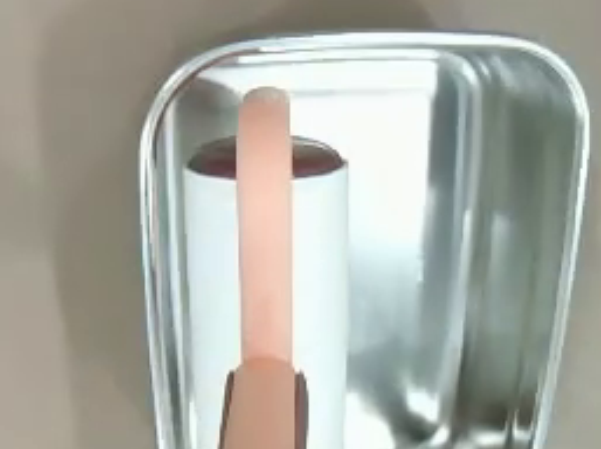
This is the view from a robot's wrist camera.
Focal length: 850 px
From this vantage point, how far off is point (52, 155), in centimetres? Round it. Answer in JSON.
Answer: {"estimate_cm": 26}
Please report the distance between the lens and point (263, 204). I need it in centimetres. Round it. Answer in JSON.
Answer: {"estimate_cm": 18}
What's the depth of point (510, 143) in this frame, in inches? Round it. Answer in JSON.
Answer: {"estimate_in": 11}
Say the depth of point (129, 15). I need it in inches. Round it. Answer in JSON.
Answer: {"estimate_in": 10}
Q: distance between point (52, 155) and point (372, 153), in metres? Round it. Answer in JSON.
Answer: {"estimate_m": 0.10}
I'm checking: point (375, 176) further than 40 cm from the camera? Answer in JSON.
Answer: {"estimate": false}
